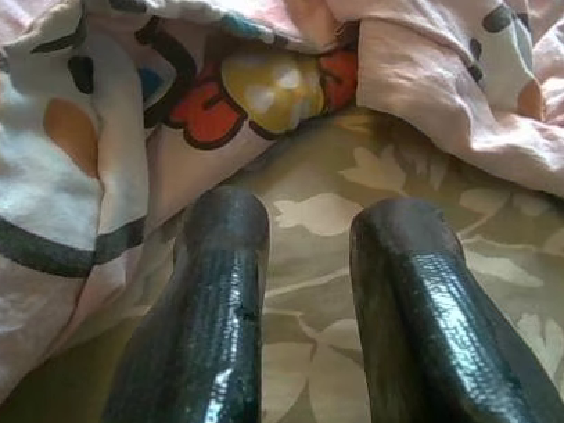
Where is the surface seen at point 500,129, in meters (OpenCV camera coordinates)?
(0.104, -0.039, 0.265)

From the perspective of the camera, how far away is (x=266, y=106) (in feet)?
0.868

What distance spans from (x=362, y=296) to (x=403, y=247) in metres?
0.018

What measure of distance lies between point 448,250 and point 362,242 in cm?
1.8

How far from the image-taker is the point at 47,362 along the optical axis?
0.222 meters

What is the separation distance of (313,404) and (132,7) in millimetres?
179

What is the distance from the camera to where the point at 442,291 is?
0.068 m

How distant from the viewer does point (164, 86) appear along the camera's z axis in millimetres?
262

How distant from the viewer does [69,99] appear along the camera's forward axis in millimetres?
209

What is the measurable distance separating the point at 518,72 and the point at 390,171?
0.275 ft

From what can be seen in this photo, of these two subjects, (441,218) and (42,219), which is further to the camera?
(42,219)

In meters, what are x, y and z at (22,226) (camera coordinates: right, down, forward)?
(-0.083, 0.005, 0.175)

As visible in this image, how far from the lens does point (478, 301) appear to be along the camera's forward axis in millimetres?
67

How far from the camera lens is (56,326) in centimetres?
19.4

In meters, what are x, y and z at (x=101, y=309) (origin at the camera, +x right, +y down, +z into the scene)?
(-0.075, 0.041, 0.229)

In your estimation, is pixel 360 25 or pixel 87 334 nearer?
pixel 87 334

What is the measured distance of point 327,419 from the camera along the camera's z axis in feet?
0.797

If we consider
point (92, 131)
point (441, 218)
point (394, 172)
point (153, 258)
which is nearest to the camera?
point (441, 218)

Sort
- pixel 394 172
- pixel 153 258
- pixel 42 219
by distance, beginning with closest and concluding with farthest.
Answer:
pixel 42 219
pixel 153 258
pixel 394 172

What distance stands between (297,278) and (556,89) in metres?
0.168

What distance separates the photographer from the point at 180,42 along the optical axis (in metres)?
0.267
